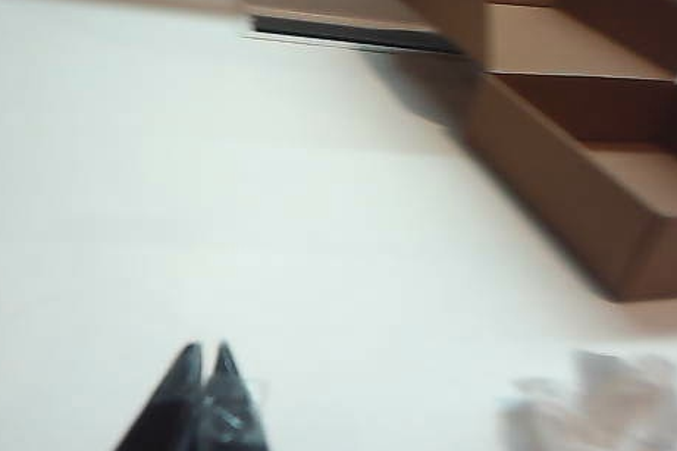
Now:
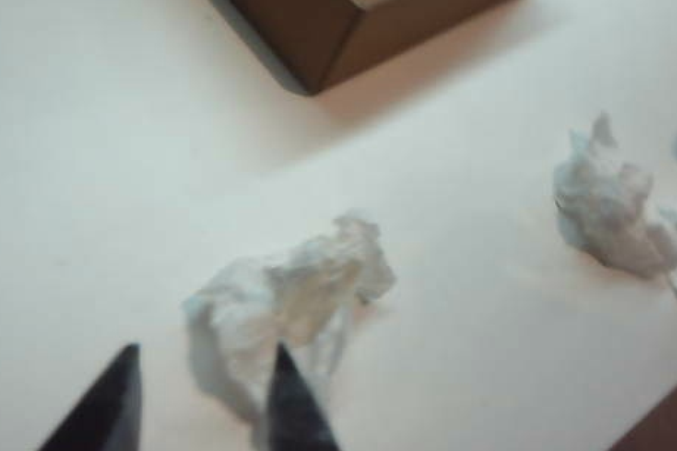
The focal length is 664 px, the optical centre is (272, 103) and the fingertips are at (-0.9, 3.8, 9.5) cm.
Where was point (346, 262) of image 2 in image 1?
[643, 381]
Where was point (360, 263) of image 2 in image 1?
[657, 390]
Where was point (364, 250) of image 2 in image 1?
[662, 380]
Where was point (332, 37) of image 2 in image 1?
[632, 236]
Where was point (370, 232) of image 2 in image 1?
[670, 372]
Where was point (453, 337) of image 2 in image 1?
out of view
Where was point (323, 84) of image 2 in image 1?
[628, 291]
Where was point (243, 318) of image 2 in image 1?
[553, 407]
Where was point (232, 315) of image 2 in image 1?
[545, 405]
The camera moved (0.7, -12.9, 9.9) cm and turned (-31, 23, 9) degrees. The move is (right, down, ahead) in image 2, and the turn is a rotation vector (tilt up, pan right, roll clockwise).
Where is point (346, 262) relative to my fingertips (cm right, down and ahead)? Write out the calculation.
In image 1: (643, 381)
Lens distortion: small
Without the rotation = (643, 381) rotated by (31, -23, -9) degrees = (336, -38)
Shift in y = -38 − 262 = -300 px
Pixels from centre = -38 − 103 = -141 px
Depth = (focal length × move down − pixels from centre × move ahead) ÷ shift = (664 × (-12.9) − (-141) × 9.9) ÷ (-300) = (-8565.6 − (-1395.9)) ÷ (-300) = -7169.7 ÷ (-300) = 23.9 cm
Right of the camera = (x − centre x) × depth ÷ focal length = (346 − 272) × 23.9 ÷ 664 = 2.7 cm
Down from the camera = (y − centre y) × depth ÷ focal length = (262 − 103) × 23.9 ÷ 664 = 5.7 cm
Offset = (right, down, depth) − fingertips = (2.7, 5.7, 23.9) − (-0.9, 3.8, 9.5) = (3.6, 1.9, 14.4) cm
Between the fingers? no
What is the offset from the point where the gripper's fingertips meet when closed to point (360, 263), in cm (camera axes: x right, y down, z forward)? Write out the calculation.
In image 1: (657, 390)
Lens distortion: small
Without the rotation = (657, 390) rotated by (31, -23, -9) degrees = (346, -33)
Shift in y = -33 − 263 = -296 px
Pixels from centre = -33 − 103 = -136 px
Depth = (focal length × move down − pixels from centre × move ahead) ÷ shift = (664 × (-12.9) − (-136) × 9.9) ÷ (-296) = (-8565.6 − (-1346.4)) ÷ (-296) = -7219.2 ÷ (-296) = 24.4 cm
Right of the camera = (x − centre x) × depth ÷ focal length = (360 − 272) × 24.4 ÷ 664 = 3.2 cm
Down from the camera = (y − centre y) × depth ÷ focal length = (263 − 103) × 24.4 ÷ 664 = 5.9 cm
Offset = (right, down, depth) − fingertips = (3.2, 5.9, 24.4) − (-0.9, 3.8, 9.5) = (4.1, 2.1, 14.9) cm
Between the fingers? no
